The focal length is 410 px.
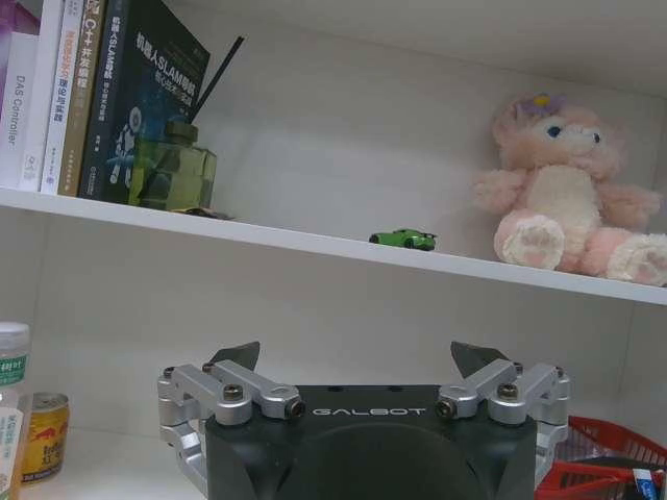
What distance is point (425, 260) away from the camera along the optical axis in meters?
0.419

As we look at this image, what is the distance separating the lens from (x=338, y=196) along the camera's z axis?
2.134ft

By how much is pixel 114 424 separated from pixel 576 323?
76.9cm

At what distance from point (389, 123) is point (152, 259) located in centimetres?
42.8

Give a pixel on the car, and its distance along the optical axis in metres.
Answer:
(401,239), 0.472 metres

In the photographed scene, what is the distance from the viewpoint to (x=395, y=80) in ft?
2.134

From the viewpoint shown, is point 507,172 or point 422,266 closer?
point 422,266

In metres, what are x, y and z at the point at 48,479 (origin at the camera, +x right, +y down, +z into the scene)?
(-0.351, 0.276, 0.502)

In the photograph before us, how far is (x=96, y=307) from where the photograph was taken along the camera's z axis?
629mm

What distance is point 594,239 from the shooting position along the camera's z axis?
0.516 meters

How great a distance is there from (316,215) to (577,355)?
500mm

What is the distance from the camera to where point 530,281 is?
16.94 inches

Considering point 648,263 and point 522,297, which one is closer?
point 648,263

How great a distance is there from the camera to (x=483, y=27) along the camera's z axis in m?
0.562

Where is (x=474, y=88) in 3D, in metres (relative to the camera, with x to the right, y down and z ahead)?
(0.227, -0.271, 0.660)

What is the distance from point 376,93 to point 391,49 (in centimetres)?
7.3

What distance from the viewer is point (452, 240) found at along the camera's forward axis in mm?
666

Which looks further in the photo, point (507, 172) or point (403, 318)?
point (403, 318)
